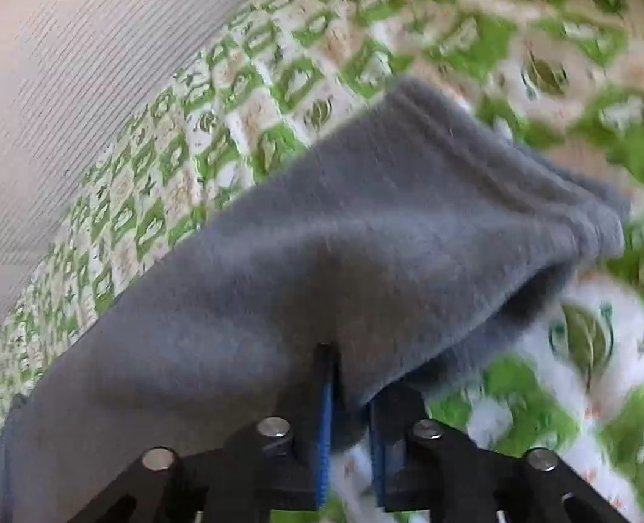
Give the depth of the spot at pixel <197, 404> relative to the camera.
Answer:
15.5 cm
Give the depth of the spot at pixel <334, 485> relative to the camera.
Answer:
11.9 cm
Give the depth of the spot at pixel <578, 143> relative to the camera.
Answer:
11.2 cm
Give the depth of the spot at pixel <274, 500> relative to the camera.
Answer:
6.6 cm
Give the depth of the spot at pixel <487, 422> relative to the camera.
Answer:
10.0 cm
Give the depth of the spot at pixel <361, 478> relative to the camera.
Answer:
11.5 cm
